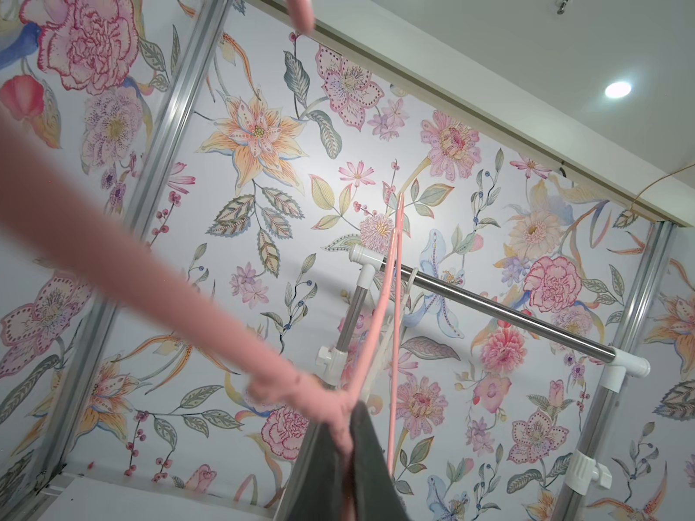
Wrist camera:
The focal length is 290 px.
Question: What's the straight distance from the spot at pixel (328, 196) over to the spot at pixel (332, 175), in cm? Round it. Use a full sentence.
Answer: As the crow flies, the spot at pixel (328, 196) to the spot at pixel (332, 175) is 4 centimeters.

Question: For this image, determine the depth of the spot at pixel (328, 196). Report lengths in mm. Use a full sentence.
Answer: The camera is separated from the spot at pixel (328, 196) by 652 millimeters.

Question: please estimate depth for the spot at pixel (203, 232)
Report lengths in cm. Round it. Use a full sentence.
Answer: Seen from the camera, the spot at pixel (203, 232) lies at a depth of 61 centimeters.

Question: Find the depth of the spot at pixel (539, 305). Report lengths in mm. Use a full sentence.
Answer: From the lens, the spot at pixel (539, 305) is about 774 millimeters away.

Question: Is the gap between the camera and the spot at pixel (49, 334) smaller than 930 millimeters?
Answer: Yes.

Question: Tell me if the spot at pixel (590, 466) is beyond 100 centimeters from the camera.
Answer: No.

